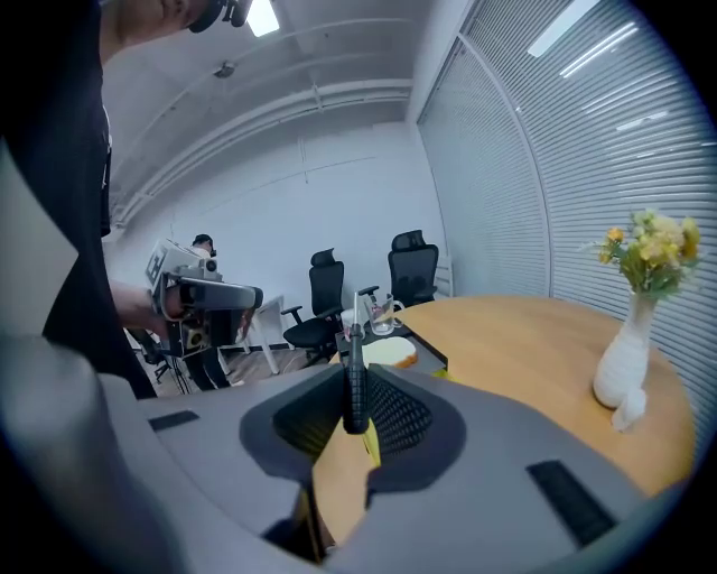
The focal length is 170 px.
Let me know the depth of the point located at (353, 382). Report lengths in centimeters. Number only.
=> 9.9
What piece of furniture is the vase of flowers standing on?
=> The wooden table
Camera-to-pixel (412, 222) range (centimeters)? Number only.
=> 178.5
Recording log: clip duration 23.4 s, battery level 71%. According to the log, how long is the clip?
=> 23.4 s
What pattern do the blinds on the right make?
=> They form many thin, parallel horizontal lines.
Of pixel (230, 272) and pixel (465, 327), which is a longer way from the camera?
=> pixel (230, 272)
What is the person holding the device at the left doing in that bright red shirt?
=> The shirt is dark, not red
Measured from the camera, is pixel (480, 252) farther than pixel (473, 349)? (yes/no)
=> yes
